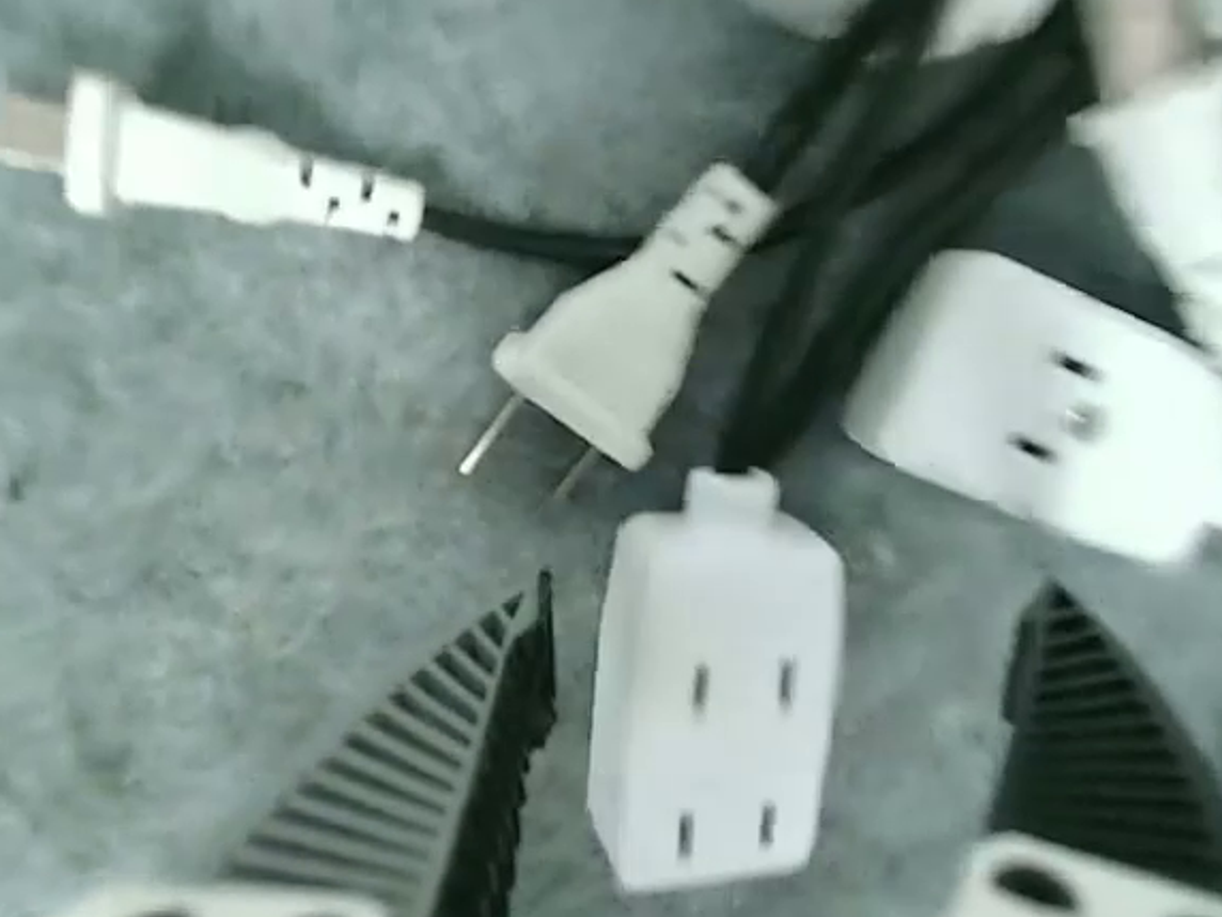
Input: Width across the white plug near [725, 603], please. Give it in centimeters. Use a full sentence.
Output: Edge to edge, the white plug near [725, 603] spans 3.2 cm.
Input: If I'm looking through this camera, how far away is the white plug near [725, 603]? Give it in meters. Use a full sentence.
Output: The camera is separated from the white plug near [725, 603] by 0.121 m.
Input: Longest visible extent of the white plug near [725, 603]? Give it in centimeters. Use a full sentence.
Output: From one end to the other, the white plug near [725, 603] is roughly 5.3 cm.
